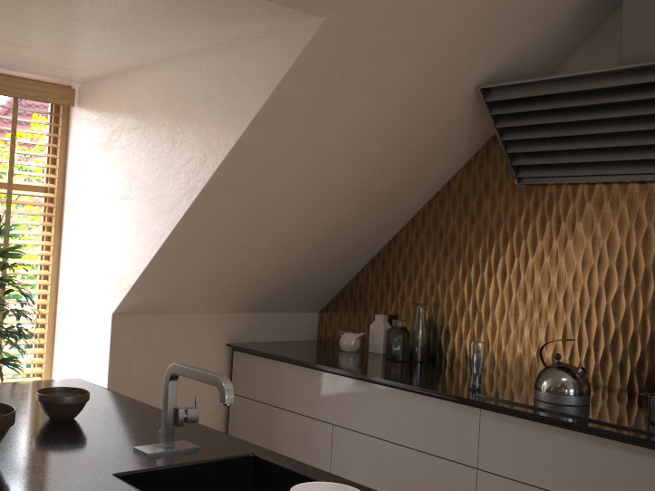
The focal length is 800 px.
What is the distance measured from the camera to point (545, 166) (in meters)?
3.36

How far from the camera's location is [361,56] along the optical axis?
285cm

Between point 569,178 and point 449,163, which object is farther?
point 449,163

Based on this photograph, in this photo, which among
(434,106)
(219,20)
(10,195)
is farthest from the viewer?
(10,195)

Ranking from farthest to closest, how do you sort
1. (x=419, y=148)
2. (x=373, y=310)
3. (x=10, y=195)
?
(x=373, y=310)
(x=10, y=195)
(x=419, y=148)

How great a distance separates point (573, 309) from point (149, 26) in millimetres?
2002

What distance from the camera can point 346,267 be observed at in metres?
4.15

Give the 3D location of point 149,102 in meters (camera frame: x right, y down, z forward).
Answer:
(-0.77, -0.62, 3.45)

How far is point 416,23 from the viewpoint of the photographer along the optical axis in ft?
9.25

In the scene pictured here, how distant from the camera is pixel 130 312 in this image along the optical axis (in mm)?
3668

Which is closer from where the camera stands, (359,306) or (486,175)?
(486,175)

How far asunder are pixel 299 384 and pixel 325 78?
4.77ft

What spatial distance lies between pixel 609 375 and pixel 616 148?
88cm

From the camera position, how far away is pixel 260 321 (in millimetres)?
4186

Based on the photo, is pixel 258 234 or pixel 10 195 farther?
pixel 10 195

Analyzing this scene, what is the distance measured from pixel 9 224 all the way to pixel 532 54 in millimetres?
2517

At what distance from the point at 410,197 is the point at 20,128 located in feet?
6.49

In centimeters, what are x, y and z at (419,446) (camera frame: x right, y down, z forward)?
(35, 77, 311)

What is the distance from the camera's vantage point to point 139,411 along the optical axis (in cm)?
239

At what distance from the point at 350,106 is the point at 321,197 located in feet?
1.83

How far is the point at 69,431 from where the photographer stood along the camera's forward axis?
82.5 inches

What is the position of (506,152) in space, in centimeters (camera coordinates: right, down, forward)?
(75, -39, 339)

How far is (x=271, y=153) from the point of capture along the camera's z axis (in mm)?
3103
